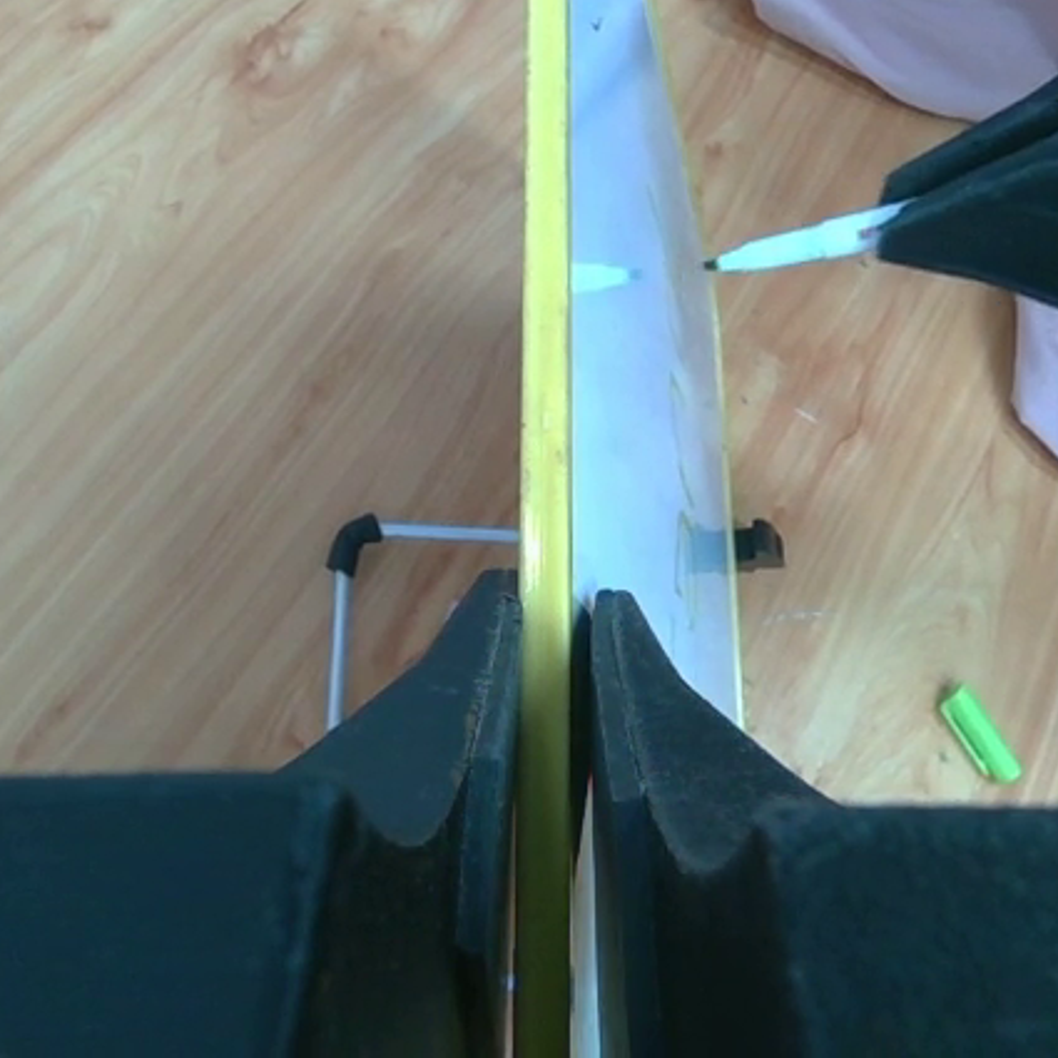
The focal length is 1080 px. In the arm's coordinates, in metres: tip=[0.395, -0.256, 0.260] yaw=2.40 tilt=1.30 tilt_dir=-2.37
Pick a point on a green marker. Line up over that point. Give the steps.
Green marker: pixel (964, 710)
Going straight down, the gripper lands at: (556, 604)
Gap right in the picture ≈ 0.219 m
Gap up in the picture ≈ 0.046 m, after correcting for the viewing angle (in raw pixels, the point is below the landing spot)
Picture right, in the arm's axes = (cos(yaw), sin(yaw)) = (cos(2.40), sin(2.40)) = (-0.737, 0.675)
Picture up, in the arm's axes = (-sin(yaw), cos(yaw)) = (-0.675, -0.737)
Move = gap right × picture right + gap up × picture up = 0.219 × (-0.737, 0.675) + 0.046 × (-0.675, -0.737) = (-0.192, 0.114) m
New position = tip + move = (0.395, -0.256) + (-0.192, 0.114) = (0.203, -0.142) m
Distance to move = √((-0.192)² + 0.114²) = 0.223 m
Lined up to begin with (within 0.02 m)? 0.223 ≥ 0.02, so no
